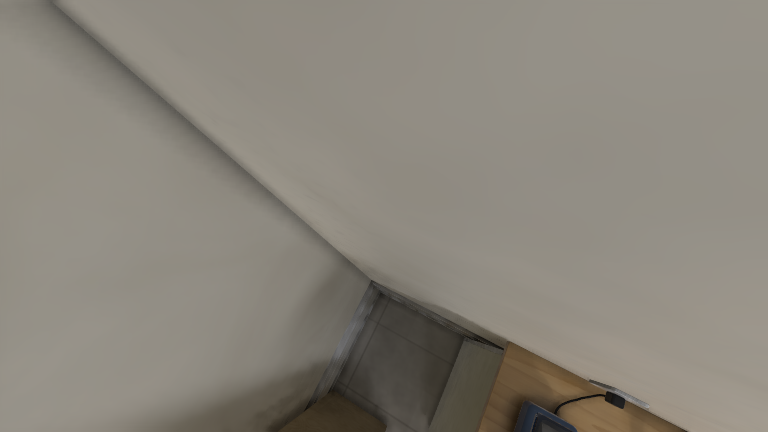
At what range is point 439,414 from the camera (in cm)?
143.4

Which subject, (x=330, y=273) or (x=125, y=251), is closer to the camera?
(x=125, y=251)

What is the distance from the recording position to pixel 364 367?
5.542 feet

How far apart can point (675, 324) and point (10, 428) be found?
619 millimetres

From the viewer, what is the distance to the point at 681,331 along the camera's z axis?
19.9 cm

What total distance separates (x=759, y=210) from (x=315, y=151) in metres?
0.227

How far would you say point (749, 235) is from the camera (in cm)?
9.9

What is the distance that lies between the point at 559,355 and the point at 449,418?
0.797 meters

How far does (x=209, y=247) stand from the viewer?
0.442 meters

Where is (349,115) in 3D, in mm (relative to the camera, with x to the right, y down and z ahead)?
(-19, -55, 154)

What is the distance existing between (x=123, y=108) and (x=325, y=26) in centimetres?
28.9

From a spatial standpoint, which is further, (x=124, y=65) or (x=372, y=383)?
(x=372, y=383)

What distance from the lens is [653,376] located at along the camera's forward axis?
0.367 meters

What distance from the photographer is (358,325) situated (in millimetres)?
1670

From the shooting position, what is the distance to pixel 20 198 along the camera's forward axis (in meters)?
0.237

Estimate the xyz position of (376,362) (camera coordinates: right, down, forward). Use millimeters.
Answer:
(-45, 874, 1691)

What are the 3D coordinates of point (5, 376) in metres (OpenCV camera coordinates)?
(-0.369, 0.157, 0.276)

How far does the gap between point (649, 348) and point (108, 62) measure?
22.18 inches

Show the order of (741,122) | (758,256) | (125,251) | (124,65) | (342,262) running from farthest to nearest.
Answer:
(342,262) > (125,251) > (124,65) > (758,256) > (741,122)

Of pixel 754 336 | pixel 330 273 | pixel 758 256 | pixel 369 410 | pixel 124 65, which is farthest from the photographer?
pixel 369 410

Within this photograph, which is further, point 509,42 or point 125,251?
point 125,251

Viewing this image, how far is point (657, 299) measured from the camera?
174mm

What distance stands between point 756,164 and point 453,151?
93mm
